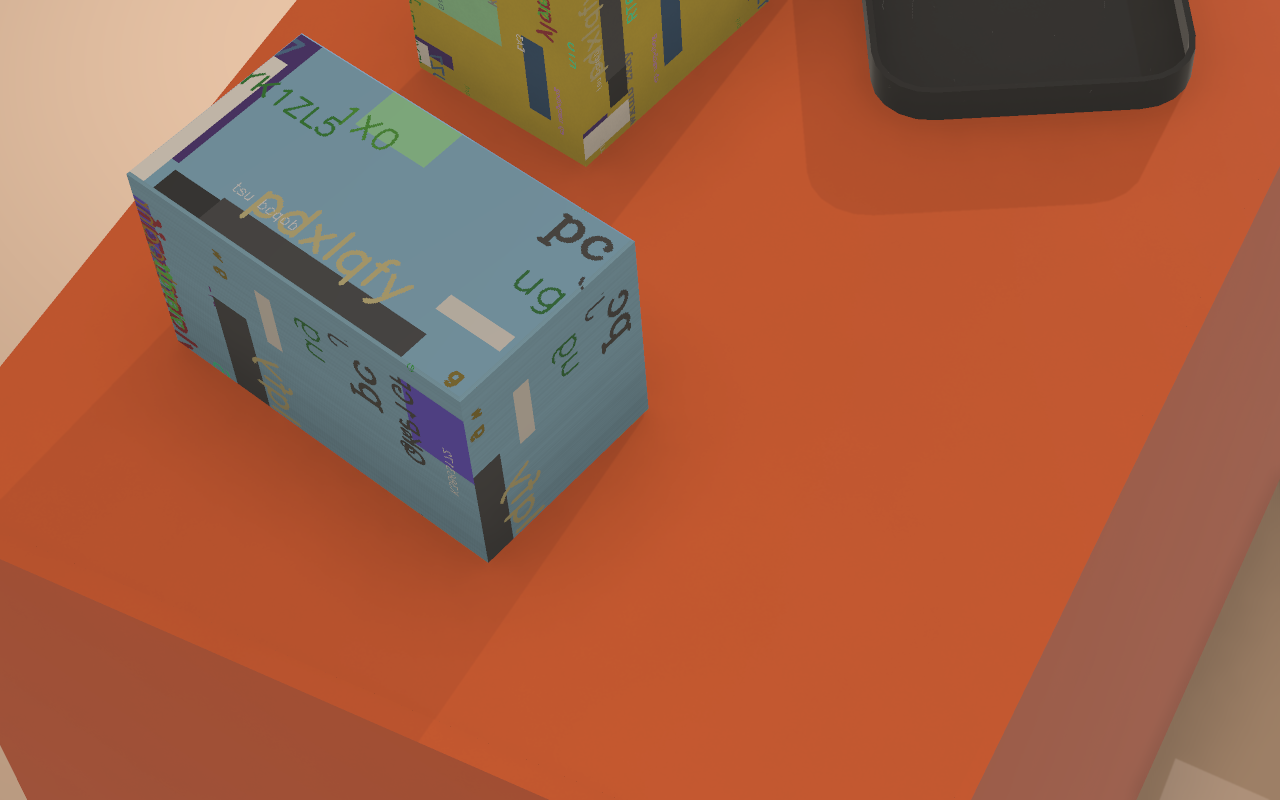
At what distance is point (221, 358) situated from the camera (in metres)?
0.766

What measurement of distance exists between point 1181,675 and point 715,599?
16.31 inches

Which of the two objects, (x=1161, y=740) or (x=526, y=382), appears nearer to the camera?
(x=526, y=382)

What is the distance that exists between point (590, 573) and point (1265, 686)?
48.3 centimetres

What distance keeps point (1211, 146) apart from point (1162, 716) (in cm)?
33.0

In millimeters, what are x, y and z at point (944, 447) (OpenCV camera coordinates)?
(86, 13, 745)

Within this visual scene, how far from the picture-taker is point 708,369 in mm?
766

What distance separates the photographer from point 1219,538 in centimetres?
102.4

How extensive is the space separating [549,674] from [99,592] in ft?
0.423

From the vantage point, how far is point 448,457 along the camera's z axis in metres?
0.698

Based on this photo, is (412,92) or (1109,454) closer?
(1109,454)

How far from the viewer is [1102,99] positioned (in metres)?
0.814

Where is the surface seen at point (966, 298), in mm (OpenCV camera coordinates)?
(96, -30, 777)

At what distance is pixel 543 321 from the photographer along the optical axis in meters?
0.683

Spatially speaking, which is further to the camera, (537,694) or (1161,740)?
(1161,740)

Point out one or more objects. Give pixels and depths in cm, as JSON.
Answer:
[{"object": "box", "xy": [397, 291], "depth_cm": 69.1}]

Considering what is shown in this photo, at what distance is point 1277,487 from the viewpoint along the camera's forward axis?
46.21 inches

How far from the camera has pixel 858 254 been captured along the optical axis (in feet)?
2.588
